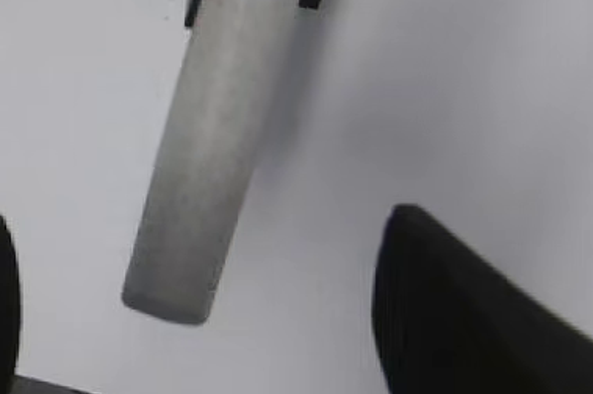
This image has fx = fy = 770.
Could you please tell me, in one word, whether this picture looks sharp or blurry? Blurry
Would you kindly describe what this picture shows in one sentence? A long, flat grey strip with small black parts near its upper end is seen against a pale surface, with dark gripper fingers at the edges of the view.
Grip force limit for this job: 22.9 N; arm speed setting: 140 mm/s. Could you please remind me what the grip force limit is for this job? The grip force limit is 22.9 N.
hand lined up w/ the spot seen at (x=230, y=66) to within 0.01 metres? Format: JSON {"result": false}
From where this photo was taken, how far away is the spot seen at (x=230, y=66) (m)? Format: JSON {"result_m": 0.141}
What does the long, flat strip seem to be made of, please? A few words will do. Possibly metal or plastic
